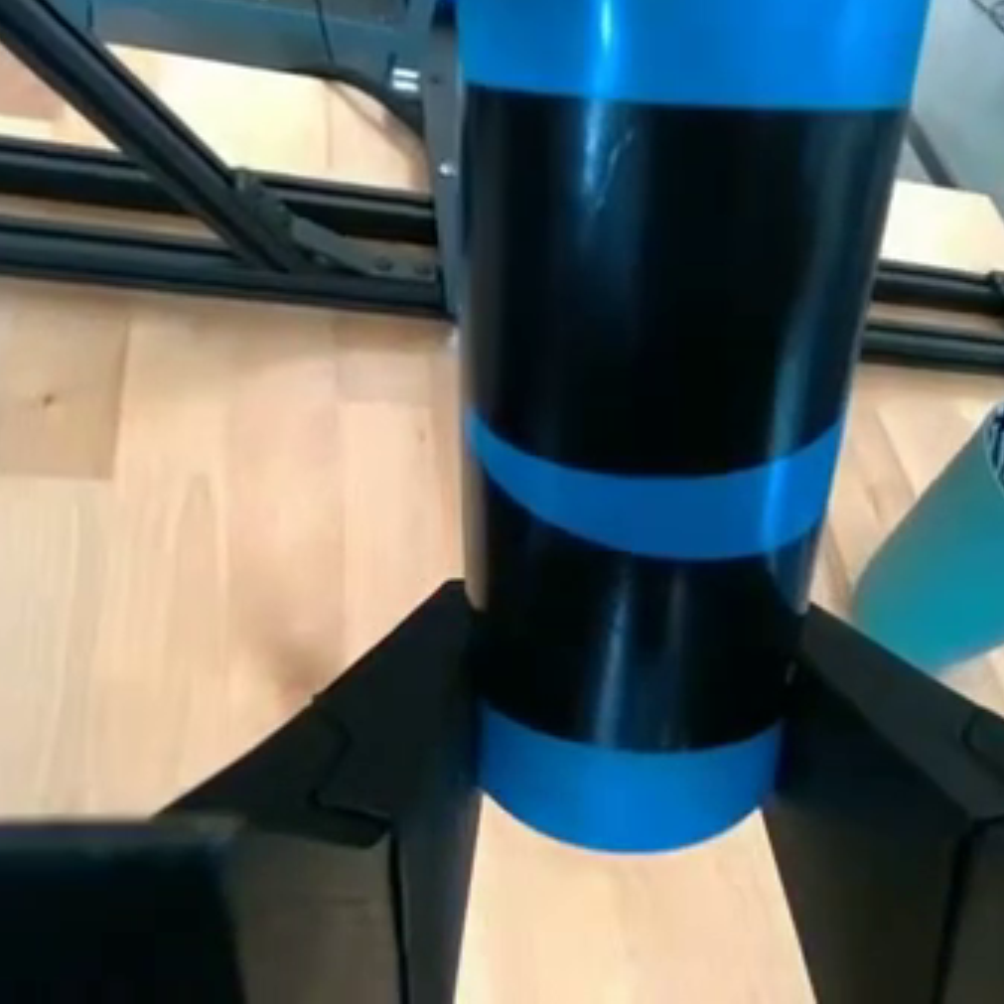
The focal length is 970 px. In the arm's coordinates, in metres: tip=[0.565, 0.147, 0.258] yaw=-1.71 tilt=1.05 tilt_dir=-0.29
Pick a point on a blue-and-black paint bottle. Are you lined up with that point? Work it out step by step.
Blue-and-black paint bottle: pixel (671, 350)
Going straight down, the gripper lands at: (624, 625)
Error right in the image ≈ -0.013 m (measured parallel to the ground, though from here the point appears right of the landing spot)
Error up in the image ≈ -0.004 m
Image right, in the arm's axes = (cos(yaw), sin(yaw)) = (cos(-1.71), sin(-1.71)) = (-0.139, -0.990)
Image up, in the arm's axes = (-sin(yaw), cos(yaw)) = (0.990, -0.139)
Move = error right × image right + error up × image up = -0.013 × (-0.139, -0.990) + (-0.004) × (0.990, -0.139) = (-0.002, 0.013) m
Goal = tip + move = (0.565, 0.147) + (-0.002, 0.013) = (0.563, 0.160) m
Distance to move = √((-0.002)² + 0.013²) = 0.013 m
Lined up (within 0.02 m)? 0.013 < 0.02, so yes
